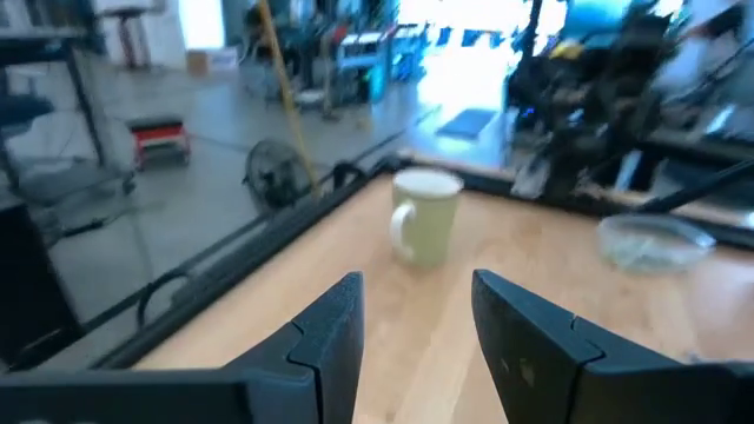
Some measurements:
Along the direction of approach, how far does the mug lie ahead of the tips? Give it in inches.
approx. 15.4 inches
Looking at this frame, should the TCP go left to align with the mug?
no
